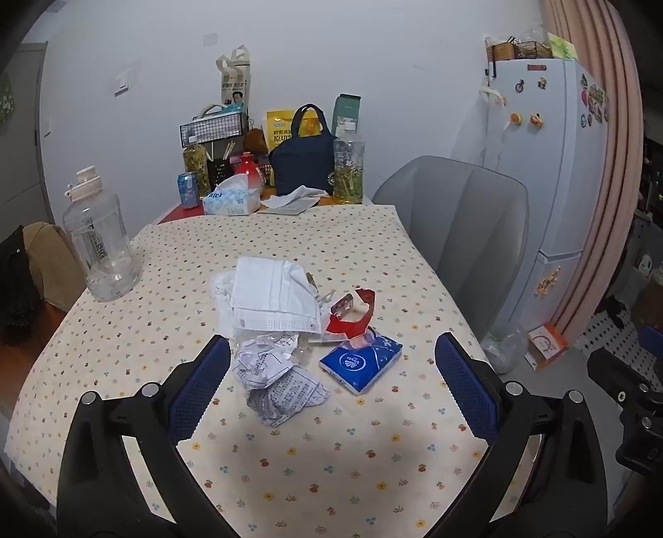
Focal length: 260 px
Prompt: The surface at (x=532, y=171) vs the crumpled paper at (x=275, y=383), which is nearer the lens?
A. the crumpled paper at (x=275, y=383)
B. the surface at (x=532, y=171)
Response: A.

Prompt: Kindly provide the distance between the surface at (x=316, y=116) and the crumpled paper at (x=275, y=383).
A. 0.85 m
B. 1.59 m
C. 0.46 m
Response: A.

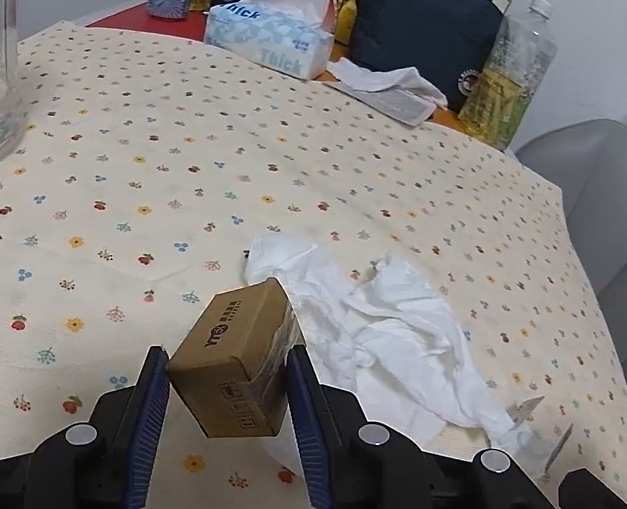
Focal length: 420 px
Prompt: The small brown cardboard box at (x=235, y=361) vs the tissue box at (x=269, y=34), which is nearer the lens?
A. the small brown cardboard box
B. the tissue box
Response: A.

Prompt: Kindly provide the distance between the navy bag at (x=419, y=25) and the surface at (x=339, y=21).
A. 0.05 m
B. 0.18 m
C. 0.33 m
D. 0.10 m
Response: B.

